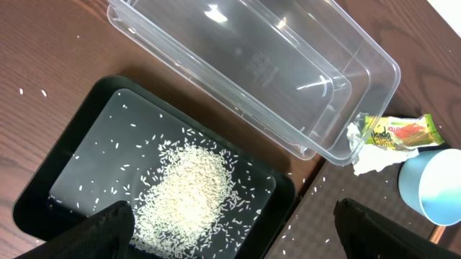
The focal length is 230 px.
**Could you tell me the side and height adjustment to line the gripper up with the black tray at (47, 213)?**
left: 21.1 cm, down: 13.0 cm

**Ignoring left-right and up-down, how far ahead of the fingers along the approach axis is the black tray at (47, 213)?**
12.4 cm

